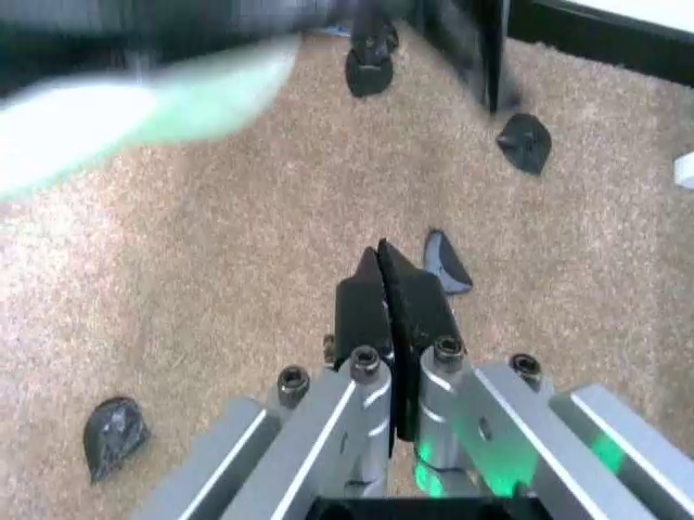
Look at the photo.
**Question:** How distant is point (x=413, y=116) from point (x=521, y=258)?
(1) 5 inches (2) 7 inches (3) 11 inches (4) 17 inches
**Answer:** 2

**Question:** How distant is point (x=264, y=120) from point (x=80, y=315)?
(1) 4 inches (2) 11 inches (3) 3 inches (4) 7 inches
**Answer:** 2

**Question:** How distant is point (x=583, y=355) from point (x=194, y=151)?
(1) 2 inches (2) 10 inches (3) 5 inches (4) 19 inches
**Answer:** 4

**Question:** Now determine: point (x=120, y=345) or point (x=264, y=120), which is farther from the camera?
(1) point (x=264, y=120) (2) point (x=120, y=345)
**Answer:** 1

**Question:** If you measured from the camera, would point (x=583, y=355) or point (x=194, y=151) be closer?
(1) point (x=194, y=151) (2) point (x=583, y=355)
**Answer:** 2

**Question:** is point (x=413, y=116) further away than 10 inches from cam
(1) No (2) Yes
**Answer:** 2

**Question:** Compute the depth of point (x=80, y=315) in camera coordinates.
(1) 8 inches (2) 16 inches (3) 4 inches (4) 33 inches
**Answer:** 2

